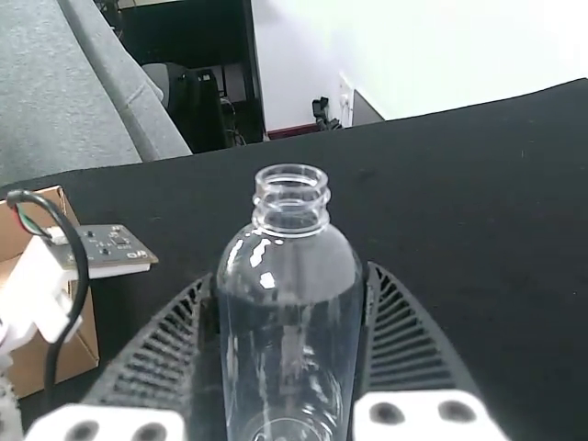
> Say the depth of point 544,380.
The camera is 22.4 cm from point 544,380.
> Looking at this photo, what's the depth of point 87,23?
Approximately 58.4 cm.
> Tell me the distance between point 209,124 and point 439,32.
They're about 74.7 cm apart.
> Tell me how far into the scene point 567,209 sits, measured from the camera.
Point 567,209 sits about 32.1 cm away.
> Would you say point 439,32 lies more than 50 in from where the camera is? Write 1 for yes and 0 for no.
0
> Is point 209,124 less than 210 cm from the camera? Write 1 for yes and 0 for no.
1
